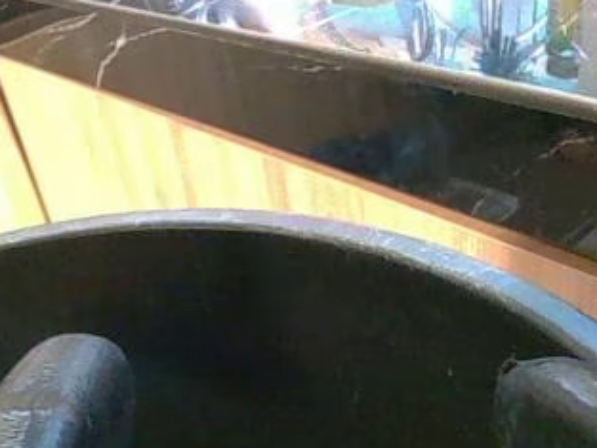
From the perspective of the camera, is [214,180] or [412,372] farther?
[214,180]

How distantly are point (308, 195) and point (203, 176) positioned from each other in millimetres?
173

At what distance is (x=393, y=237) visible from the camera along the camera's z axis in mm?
185

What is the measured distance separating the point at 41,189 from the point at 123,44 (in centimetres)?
50.6

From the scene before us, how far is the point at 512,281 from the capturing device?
0.174 m

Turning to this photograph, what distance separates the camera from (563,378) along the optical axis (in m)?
0.088

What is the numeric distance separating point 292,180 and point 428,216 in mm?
169

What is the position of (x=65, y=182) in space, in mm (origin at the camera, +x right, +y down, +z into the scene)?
(-351, -63, 1164)

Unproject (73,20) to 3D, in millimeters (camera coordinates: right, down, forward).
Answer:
(-257, -232, 897)

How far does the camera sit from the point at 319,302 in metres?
0.197

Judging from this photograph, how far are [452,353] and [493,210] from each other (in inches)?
14.55

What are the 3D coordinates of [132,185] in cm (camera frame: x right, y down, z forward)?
(-21.1, -4.8, 98.7)

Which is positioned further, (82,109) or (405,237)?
(82,109)

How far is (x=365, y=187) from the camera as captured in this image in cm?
64.6

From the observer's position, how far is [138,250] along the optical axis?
20.3 centimetres

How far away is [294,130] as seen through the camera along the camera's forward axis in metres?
0.684

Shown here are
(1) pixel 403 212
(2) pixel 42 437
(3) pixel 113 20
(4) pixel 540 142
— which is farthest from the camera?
(3) pixel 113 20

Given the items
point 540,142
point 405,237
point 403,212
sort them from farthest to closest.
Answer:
point 403,212
point 540,142
point 405,237

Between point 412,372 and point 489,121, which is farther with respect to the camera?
point 489,121

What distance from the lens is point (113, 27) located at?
841mm

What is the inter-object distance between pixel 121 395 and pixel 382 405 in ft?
0.419

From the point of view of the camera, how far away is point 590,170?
1.518 feet

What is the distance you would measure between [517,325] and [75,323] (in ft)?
0.398
